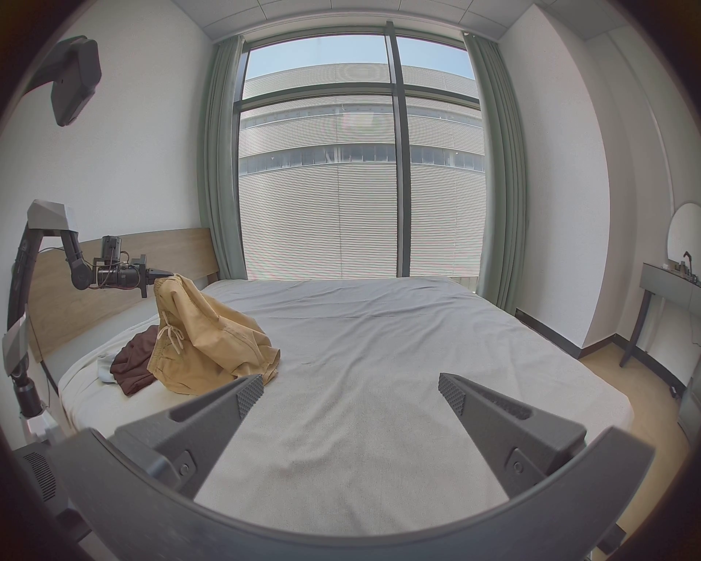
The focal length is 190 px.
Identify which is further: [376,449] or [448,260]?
[448,260]

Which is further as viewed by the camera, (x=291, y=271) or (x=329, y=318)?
(x=291, y=271)

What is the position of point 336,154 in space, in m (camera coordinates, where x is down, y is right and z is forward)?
(-1.045, -0.112, 1.389)

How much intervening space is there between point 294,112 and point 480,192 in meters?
1.765

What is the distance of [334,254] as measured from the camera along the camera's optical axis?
1.591m

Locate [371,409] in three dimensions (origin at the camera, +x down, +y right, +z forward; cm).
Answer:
(28.6, 4.8, 36.9)

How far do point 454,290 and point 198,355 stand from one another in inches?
52.64

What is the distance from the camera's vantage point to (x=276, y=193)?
1460 mm

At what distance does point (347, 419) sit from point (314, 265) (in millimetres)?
1363

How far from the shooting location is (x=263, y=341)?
1.775 feet

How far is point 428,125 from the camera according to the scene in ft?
4.052

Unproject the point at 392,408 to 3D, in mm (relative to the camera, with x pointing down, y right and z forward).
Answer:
(284, 95, 366)

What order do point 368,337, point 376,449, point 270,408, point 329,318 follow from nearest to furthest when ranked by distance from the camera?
point 376,449
point 270,408
point 368,337
point 329,318

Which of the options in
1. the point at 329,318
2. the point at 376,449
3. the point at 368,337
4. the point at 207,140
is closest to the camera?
the point at 376,449

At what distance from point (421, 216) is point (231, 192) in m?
1.559

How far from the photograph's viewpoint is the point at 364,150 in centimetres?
138.2

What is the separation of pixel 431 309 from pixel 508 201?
125.8cm

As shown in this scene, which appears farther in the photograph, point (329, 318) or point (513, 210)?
point (513, 210)

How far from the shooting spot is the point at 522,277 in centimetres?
131.0

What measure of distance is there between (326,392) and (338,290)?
32.21 inches

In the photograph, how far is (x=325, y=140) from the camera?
4.449ft

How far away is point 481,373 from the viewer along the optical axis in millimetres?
425

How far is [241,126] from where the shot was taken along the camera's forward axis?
1.299 m
